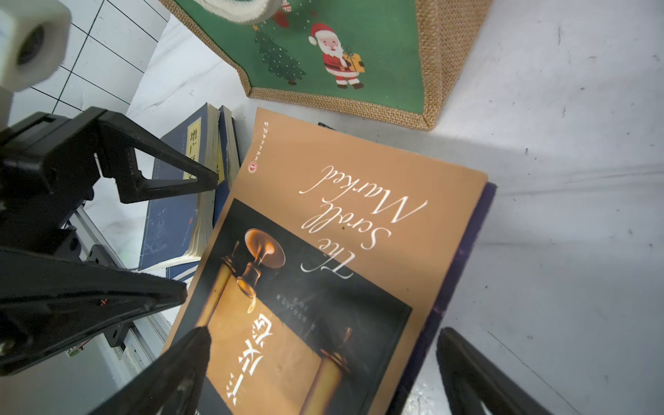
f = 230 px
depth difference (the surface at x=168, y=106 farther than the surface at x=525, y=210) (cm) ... 28.3
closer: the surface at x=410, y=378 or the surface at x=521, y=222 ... surface at x=410, y=378
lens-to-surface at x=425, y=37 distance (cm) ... 13.7
